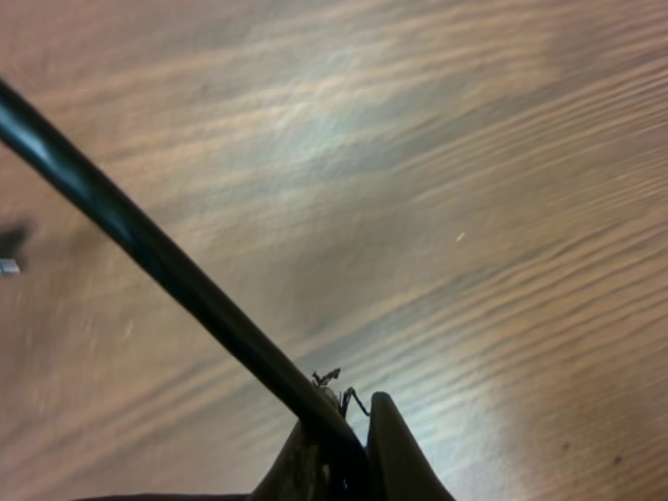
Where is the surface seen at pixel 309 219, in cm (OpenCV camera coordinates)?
(-1.3, -1.8, 25.5)

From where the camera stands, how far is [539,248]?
260 millimetres

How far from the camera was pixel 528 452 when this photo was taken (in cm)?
27.8

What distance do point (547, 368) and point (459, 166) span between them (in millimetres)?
136

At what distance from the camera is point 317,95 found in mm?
246

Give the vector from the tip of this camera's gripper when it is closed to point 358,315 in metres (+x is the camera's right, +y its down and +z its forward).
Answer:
(0.008, 0.003, 0.169)

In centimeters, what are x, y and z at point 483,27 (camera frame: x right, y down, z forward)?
(8.3, -12.4, 24.3)

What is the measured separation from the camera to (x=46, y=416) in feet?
0.877

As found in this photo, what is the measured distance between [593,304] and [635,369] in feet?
0.175

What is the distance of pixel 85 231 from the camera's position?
0.254 meters

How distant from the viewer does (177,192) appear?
25.2cm

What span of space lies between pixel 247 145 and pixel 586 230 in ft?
0.667

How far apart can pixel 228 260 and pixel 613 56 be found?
0.813 ft

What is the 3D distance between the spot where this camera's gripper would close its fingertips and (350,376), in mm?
178

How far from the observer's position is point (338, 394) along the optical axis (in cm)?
27.0

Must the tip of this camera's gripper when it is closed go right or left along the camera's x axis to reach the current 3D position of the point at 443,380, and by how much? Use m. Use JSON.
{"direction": "right", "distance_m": 0.060}

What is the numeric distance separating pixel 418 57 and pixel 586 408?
0.237 m

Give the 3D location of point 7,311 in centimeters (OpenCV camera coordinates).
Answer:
(-17.9, 3.3, 25.9)

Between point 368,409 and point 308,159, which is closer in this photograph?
point 308,159

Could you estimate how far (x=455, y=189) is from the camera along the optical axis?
255 millimetres

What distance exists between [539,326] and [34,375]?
0.965 feet

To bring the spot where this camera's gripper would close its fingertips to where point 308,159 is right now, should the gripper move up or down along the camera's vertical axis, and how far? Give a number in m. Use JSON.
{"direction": "up", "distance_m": 0.085}

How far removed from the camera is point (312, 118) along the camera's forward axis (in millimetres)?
248

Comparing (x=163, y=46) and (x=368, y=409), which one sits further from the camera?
(x=368, y=409)

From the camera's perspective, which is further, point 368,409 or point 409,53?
point 368,409
